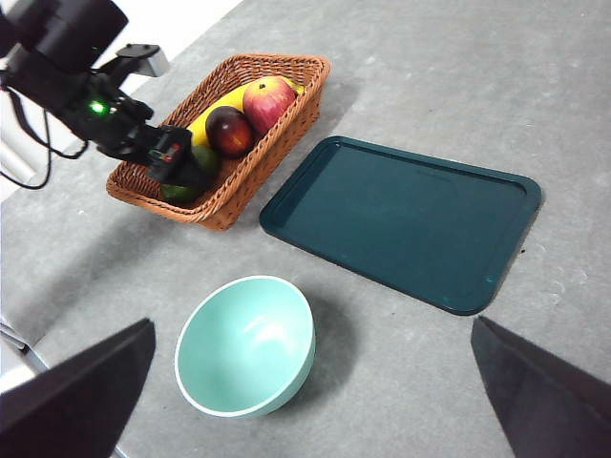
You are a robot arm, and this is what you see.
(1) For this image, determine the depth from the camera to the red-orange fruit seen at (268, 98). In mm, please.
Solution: 533 millimetres.
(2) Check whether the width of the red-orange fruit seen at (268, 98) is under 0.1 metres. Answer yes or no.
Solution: Yes.
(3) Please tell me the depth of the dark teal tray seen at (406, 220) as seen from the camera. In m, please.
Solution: 0.441 metres.
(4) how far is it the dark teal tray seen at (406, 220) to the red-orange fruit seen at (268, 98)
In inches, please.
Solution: 9.2 inches.
